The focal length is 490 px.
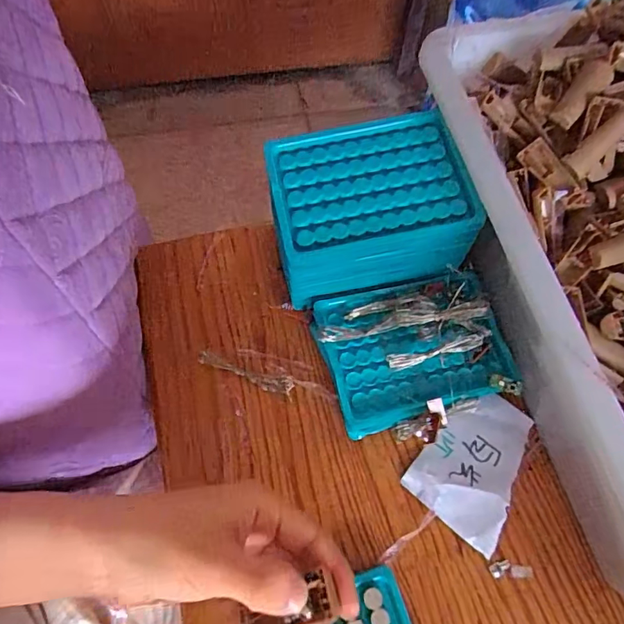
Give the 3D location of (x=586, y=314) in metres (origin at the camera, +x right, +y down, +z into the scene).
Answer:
(0.175, 0.002, 0.313)

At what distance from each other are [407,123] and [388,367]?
0.171 meters

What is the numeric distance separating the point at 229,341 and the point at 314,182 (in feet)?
0.450

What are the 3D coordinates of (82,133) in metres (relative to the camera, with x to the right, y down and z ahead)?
(-0.145, -0.113, 0.309)

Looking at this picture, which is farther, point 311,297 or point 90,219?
point 311,297

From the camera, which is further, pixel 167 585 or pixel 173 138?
pixel 173 138

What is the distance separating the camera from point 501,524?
320 mm

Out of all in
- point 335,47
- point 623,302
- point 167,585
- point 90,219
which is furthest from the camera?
point 335,47

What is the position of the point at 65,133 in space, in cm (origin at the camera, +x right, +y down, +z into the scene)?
(-14.1, -10.2, 28.0)

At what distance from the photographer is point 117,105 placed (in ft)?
3.733

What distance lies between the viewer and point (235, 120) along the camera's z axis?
1.122m

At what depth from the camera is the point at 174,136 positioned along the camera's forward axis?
1141 millimetres

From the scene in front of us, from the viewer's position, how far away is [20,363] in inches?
9.74

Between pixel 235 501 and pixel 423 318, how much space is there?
7.14 inches

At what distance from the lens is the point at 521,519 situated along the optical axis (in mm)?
327

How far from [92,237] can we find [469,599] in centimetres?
32.1

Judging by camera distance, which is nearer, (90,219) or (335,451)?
(90,219)

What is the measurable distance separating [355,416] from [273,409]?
2.47 inches

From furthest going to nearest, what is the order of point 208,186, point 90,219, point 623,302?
point 208,186 → point 623,302 → point 90,219

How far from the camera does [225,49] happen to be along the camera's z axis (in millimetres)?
1189

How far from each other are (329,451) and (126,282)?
0.188 m

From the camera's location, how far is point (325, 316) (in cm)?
36.2

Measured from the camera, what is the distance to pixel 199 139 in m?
1.140
